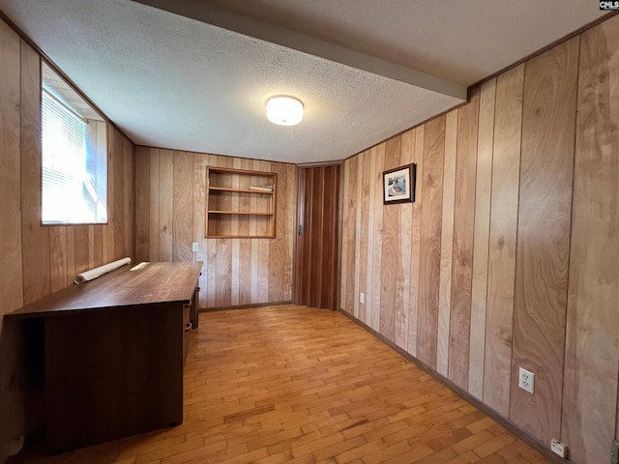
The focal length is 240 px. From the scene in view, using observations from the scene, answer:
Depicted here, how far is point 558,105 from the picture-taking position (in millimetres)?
1214

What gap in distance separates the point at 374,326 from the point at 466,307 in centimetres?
113

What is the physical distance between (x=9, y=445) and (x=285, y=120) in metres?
2.23

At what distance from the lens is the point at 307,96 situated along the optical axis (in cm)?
162

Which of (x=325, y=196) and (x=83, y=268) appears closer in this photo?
(x=83, y=268)

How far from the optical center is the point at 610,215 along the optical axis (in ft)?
3.41

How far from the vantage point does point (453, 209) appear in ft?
5.76

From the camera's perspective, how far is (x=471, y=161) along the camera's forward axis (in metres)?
1.63

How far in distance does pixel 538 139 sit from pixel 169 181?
3369 millimetres

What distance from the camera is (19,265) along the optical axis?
1.15 metres

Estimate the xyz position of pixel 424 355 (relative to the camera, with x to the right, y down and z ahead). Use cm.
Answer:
(94, 101, 197)

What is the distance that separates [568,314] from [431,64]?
59.6 inches

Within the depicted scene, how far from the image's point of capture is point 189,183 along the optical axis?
301 centimetres

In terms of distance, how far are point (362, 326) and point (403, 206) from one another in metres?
1.47

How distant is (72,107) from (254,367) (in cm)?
240

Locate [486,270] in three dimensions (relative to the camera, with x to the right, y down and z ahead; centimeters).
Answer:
(113, 24, 153)

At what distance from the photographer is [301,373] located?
1.89m

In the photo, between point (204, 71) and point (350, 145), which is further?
point (350, 145)

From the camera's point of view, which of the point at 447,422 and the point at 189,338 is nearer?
the point at 447,422

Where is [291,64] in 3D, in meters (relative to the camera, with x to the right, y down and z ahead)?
(-0.10, -0.91, 1.30)

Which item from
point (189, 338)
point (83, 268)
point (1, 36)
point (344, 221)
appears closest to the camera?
point (1, 36)

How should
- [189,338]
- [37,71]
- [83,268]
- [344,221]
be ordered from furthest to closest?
1. [344,221]
2. [189,338]
3. [83,268]
4. [37,71]

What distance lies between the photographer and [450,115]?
1789mm
